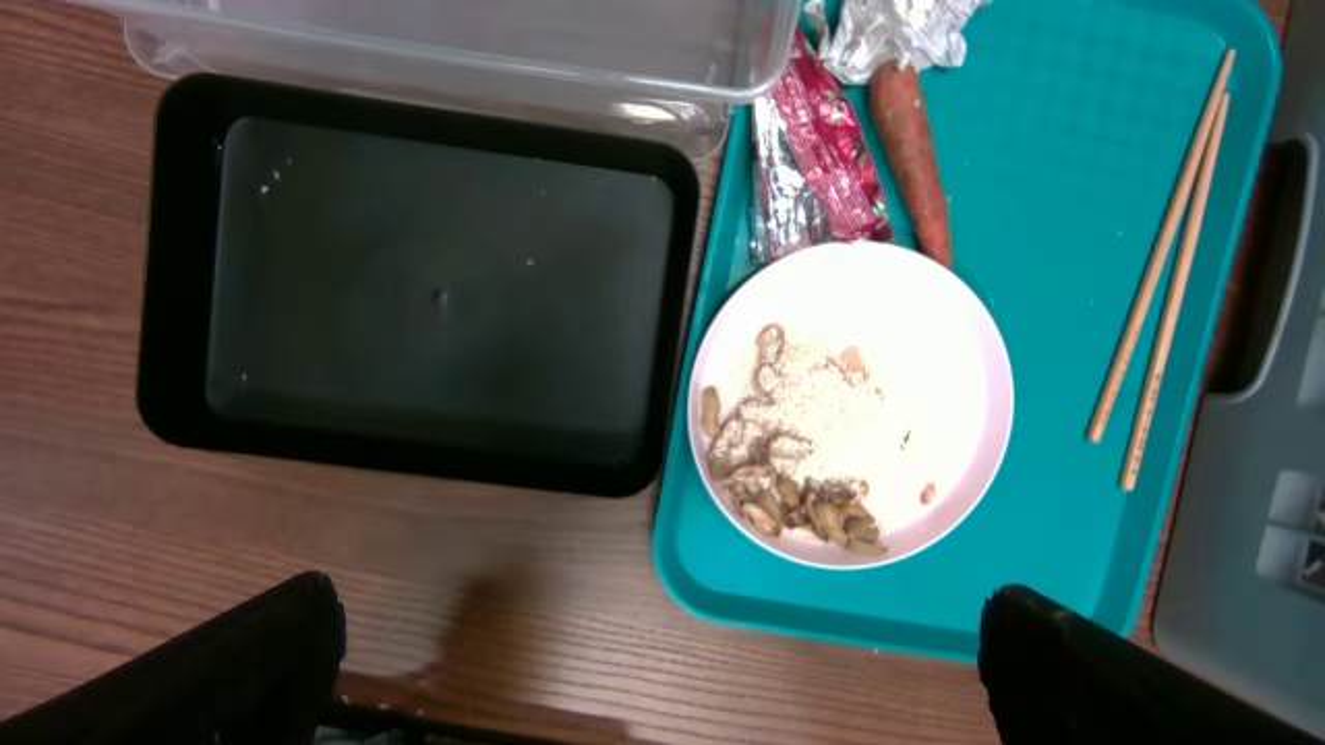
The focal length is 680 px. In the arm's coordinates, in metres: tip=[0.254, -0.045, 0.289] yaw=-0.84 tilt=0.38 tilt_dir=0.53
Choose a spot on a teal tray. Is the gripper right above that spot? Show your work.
Teal tray: pixel (1065, 114)
Going straight down, the gripper lands at: (620, 390)
Gap right in the image ≈ 0.257 m
Gap up in the image ≈ 0.164 m
Image right, in the arm's axes = (cos(yaw), sin(yaw)) = (cos(-0.84), sin(-0.84)) = (0.667, -0.745)
Image up, in the arm's axes = (-sin(yaw), cos(yaw)) = (0.745, 0.667)
Move = gap right × image right + gap up × image up = 0.257 × (0.667, -0.745) + 0.164 × (0.745, 0.667) = (0.294, -0.082) m
New position = tip + move = (0.254, -0.045) + (0.294, -0.082) = (0.548, -0.127) m
Length of the move = √(0.294² + (-0.082)²) = 0.305 m
Lined up (within 0.02 m)? 0.305 ≥ 0.02, so no
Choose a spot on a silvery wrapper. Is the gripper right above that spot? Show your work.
Silvery wrapper: pixel (891, 30)
Going straight down, the gripper lands at: (620, 390)
Gap right in the image ≈ 0.137 m
Gap up in the image ≈ 0.194 m
Image right, in the arm's axes = (cos(yaw), sin(yaw)) = (cos(-0.84), sin(-0.84)) = (0.667, -0.745)
Image up, in the arm's axes = (-sin(yaw), cos(yaw)) = (0.745, 0.667)
Move = gap right × image right + gap up × image up = 0.137 × (0.667, -0.745) + 0.194 × (0.745, 0.667) = (0.236, 0.027) m
New position = tip + move = (0.254, -0.045) + (0.236, 0.027) = (0.490, -0.018) m
Length of the move = √(0.236² + 0.027²) = 0.238 m
Lined up (within 0.02 m)? 0.238 ≥ 0.02, so no
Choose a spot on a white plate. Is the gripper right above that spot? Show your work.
White plate: pixel (862, 296)
Going straight down, the gripper lands at: (620, 390)
Gap right in the image ≈ 0.136 m
Gap up in the image ≈ 0.056 m
Image right, in the arm's axes = (cos(yaw), sin(yaw)) = (cos(-0.84), sin(-0.84)) = (0.667, -0.745)
Image up, in the arm's axes = (-sin(yaw), cos(yaw)) = (0.745, 0.667)
Move = gap right × image right + gap up × image up = 0.136 × (0.667, -0.745) + 0.056 × (0.745, 0.667) = (0.132, -0.064) m
New position = tip + move = (0.254, -0.045) + (0.132, -0.064) = (0.386, -0.109) m
Length of the move = √(0.132² + (-0.064)²) = 0.147 m
Lined up (within 0.02 m)? 0.147 ≥ 0.02, so no
